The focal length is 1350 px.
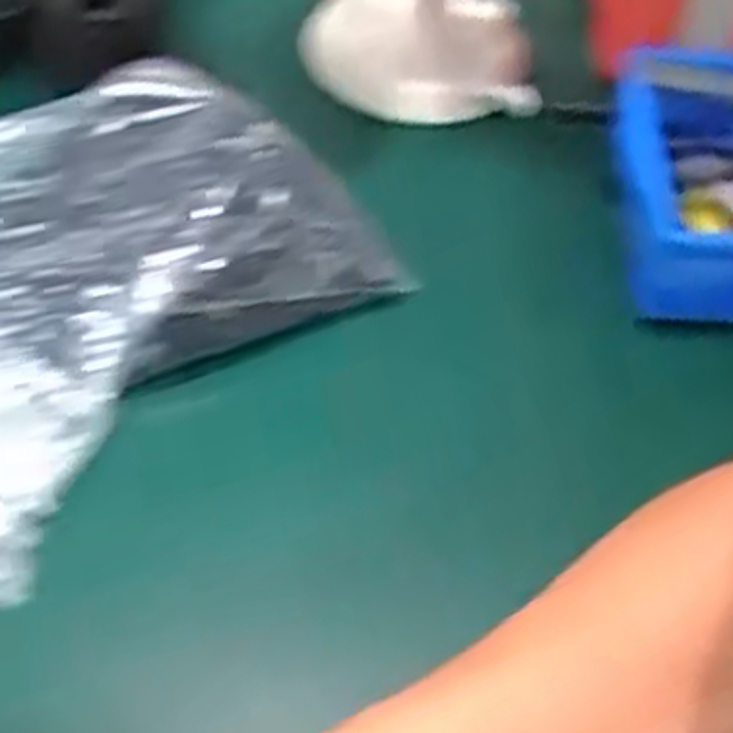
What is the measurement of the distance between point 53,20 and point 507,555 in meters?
0.52

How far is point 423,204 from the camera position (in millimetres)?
974

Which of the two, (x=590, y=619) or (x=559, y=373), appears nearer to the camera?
(x=590, y=619)

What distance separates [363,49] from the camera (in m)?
1.05

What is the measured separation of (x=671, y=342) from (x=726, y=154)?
0.450ft

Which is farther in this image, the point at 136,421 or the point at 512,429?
the point at 512,429

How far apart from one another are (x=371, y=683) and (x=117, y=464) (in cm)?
23.4

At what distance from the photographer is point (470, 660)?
475 mm

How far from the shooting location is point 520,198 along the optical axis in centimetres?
100.5

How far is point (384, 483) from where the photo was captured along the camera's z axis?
3.069 feet

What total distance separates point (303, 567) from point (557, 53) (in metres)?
0.54

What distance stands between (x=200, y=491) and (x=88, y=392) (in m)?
0.12

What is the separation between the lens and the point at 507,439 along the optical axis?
0.95 meters

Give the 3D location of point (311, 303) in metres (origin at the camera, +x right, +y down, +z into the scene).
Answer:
(-0.037, -0.042, 0.900)

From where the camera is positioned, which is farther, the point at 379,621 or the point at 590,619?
the point at 379,621

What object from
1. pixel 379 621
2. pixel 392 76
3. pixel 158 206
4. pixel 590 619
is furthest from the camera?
pixel 392 76

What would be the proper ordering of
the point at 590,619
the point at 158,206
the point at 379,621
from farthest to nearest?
the point at 379,621 → the point at 158,206 → the point at 590,619

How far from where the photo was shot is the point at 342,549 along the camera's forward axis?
3.059 ft

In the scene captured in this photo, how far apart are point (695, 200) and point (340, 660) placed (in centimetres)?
39.5

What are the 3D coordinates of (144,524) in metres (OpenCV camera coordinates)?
(-0.143, 0.101, 0.876)

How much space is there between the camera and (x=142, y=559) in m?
0.88

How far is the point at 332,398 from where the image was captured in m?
0.91

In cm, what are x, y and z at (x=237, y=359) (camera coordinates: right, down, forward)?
(-8.5, -0.4, 88.5)
